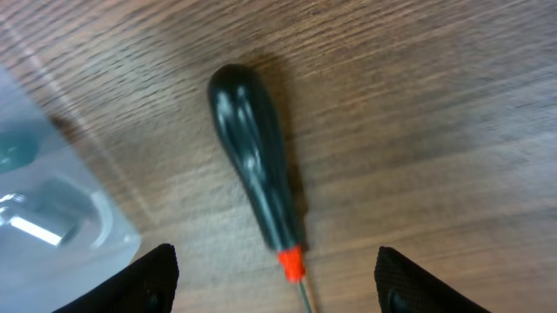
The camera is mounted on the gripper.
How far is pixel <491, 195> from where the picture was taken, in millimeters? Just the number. 114
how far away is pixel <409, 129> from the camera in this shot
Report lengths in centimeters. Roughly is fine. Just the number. 11
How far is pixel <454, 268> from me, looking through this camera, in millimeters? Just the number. 132
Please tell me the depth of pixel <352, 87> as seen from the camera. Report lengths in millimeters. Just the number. 103
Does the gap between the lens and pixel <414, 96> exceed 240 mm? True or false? false
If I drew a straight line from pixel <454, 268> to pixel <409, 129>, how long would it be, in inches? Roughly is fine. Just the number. 3
